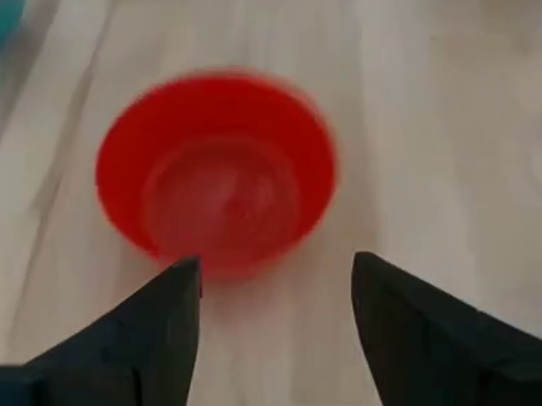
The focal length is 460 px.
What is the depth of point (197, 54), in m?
0.328
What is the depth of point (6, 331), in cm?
22.8
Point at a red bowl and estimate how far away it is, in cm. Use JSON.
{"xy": [215, 176], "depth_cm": 26.4}
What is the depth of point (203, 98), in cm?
25.2
